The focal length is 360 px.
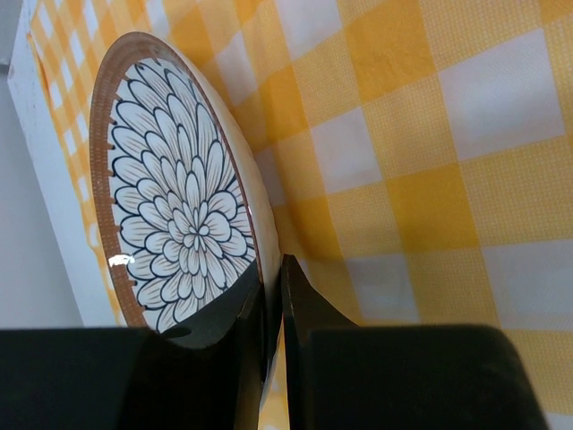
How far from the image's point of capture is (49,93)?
0.398 m

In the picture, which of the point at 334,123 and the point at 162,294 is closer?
the point at 334,123

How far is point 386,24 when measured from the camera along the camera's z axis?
0.351 ft

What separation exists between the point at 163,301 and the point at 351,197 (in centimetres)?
17.4

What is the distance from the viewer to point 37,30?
0.371 m

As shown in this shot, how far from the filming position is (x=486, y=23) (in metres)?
0.090

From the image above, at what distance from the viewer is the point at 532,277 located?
0.319 feet

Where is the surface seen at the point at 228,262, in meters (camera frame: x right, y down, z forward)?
(-0.033, 0.025, 0.195)

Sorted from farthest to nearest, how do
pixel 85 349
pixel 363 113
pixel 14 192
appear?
pixel 14 192 → pixel 363 113 → pixel 85 349

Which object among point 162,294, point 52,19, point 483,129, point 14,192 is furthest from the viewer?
point 14,192

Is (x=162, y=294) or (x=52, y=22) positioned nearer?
(x=162, y=294)

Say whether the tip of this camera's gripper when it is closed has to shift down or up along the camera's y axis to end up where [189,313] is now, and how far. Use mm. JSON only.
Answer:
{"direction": "down", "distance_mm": 44}

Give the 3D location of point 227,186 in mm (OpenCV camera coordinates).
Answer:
(-30, -15, 177)

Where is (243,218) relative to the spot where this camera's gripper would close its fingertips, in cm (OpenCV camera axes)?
(-1.7, -1.9, 2.6)

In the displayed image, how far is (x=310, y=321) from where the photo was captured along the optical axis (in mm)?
81

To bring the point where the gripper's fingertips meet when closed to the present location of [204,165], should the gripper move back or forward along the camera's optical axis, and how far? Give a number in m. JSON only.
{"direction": "forward", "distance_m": 0.039}

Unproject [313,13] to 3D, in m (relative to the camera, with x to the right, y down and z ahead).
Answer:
(0.009, -0.072, 0.124)

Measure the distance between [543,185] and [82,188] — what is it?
1.383ft

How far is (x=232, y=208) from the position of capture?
17.9 cm

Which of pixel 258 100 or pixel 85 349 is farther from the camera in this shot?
pixel 258 100

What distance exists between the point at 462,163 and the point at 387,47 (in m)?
0.042

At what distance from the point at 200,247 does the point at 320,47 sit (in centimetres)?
13.5

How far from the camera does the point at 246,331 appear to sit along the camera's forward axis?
0.086 metres

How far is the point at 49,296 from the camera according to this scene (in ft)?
1.988

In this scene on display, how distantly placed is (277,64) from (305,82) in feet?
0.055

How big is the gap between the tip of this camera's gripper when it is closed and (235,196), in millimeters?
45
